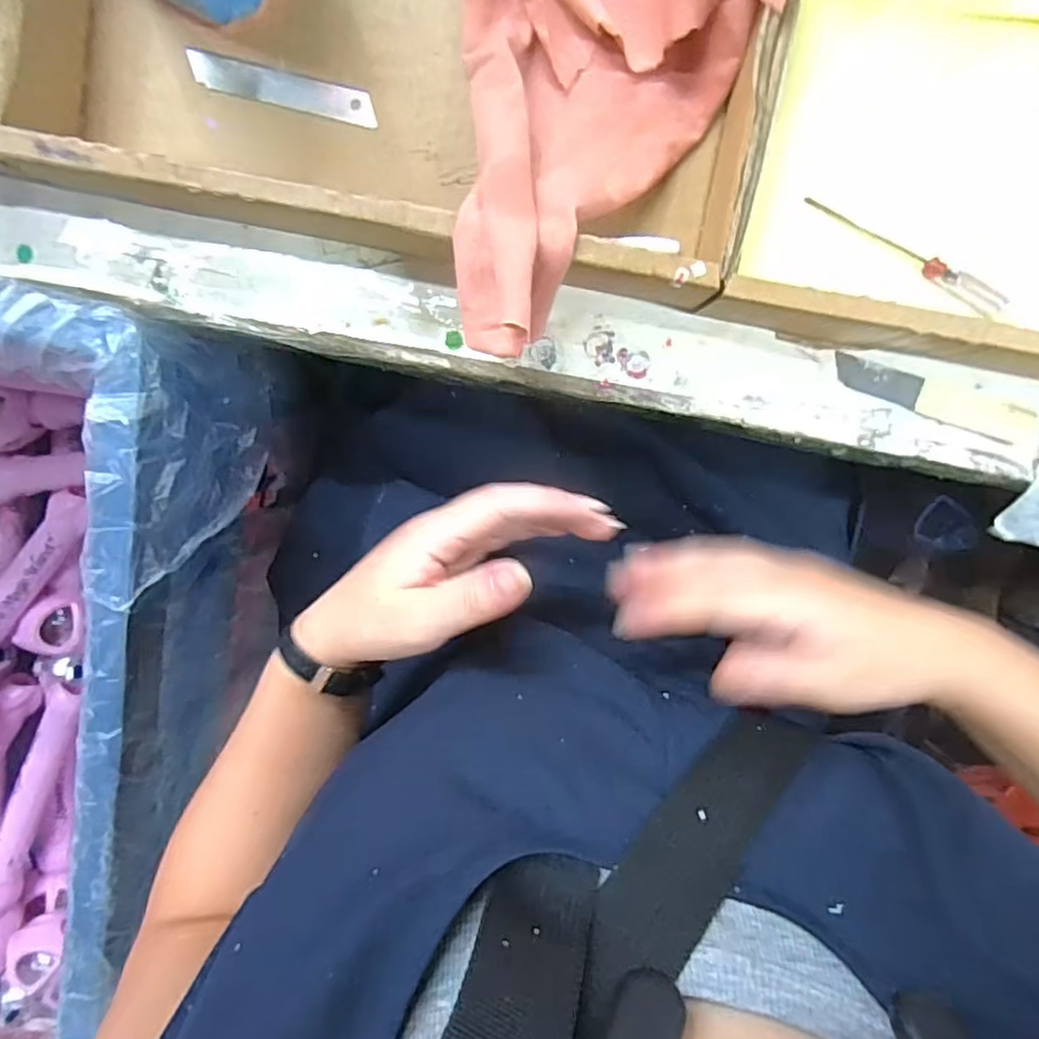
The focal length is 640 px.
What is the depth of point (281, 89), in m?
0.332
